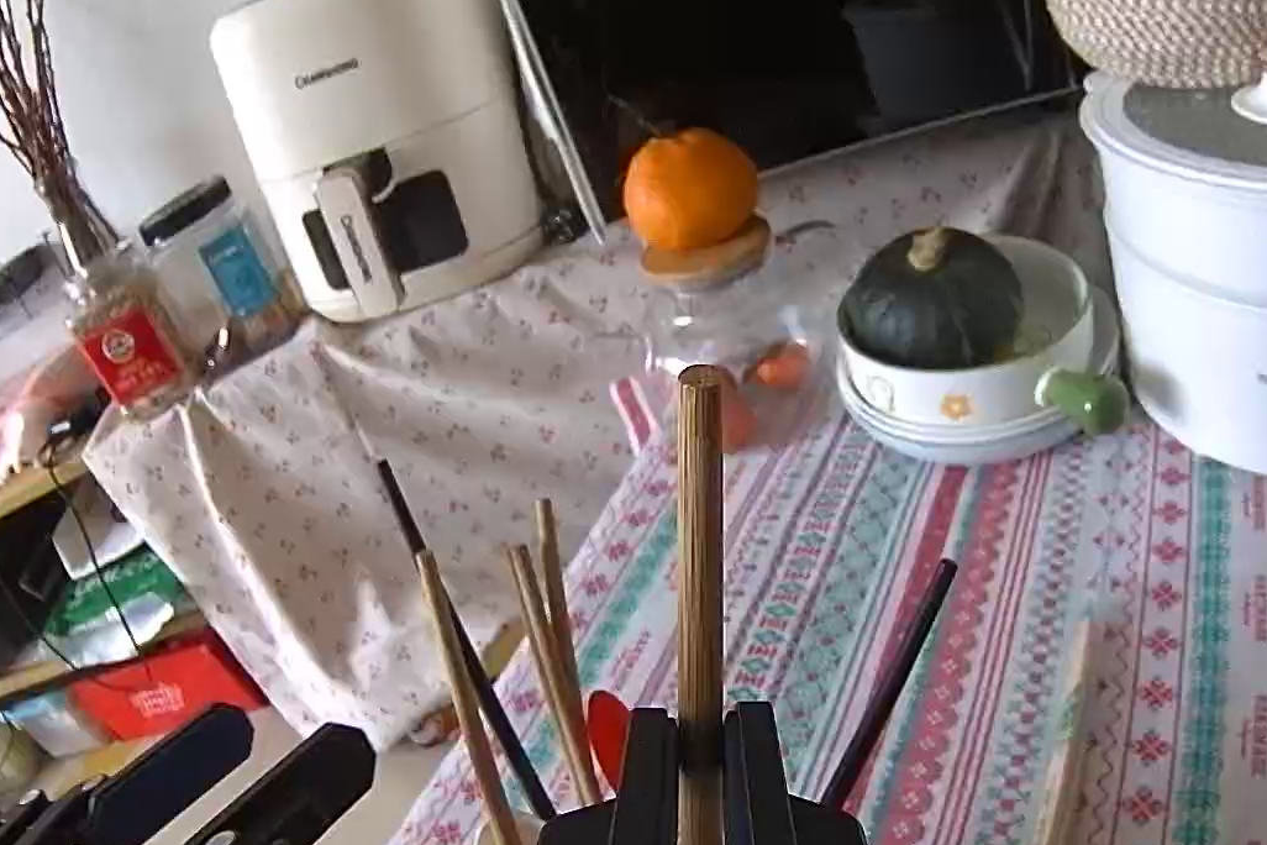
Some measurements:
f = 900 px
Where along the depth axis is the wooden handle near (501,820), counting from the camera? Answer in a sentence.
Answer: The wooden handle near (501,820) sits 8.9 in from the camera.
Please tell me the depth of the dark squash as seen from the camera. Answer in a sentence.
Answer: The camera is separated from the dark squash by 19.1 in.
Roughly how far is the wooden handle near (501,820) from the dark squash near (934,302) in the actual scene? Answer in a sentence.
Answer: Measured point to point, the wooden handle near (501,820) and the dark squash near (934,302) are 14.6 in apart.
